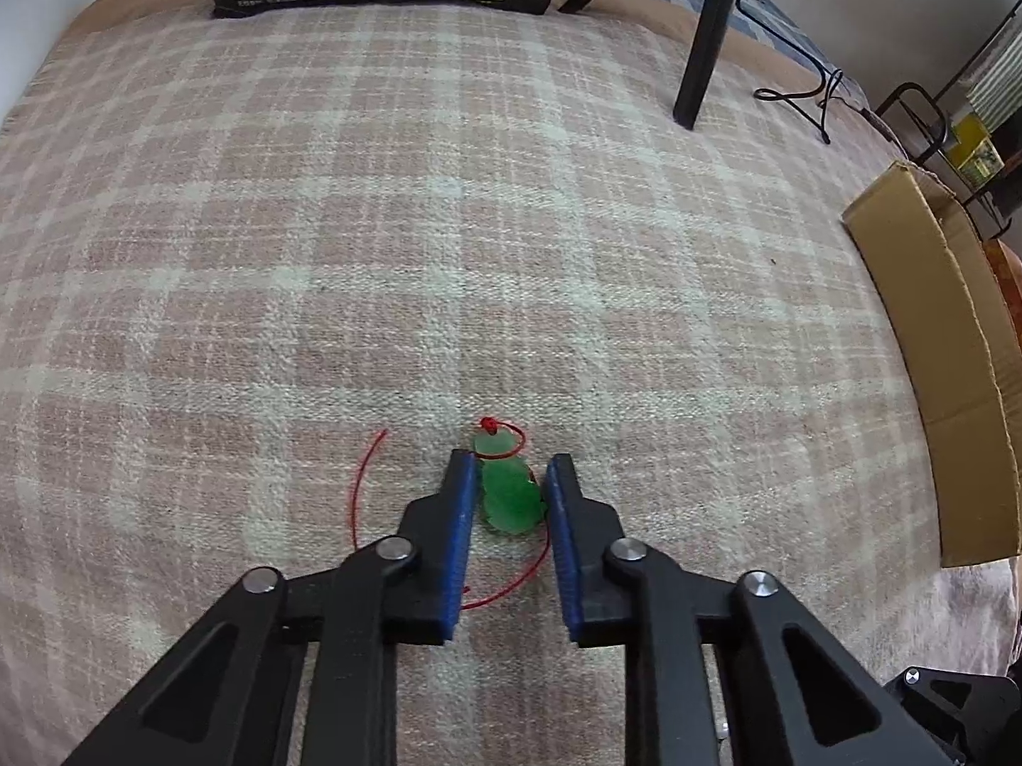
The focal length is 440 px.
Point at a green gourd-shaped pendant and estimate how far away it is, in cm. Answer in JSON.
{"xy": [505, 492], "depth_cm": 11.6}
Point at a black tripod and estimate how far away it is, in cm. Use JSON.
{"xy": [711, 13], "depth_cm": 17.0}
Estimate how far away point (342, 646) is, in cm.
5.1
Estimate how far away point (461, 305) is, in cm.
13.4
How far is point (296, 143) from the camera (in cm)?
14.4
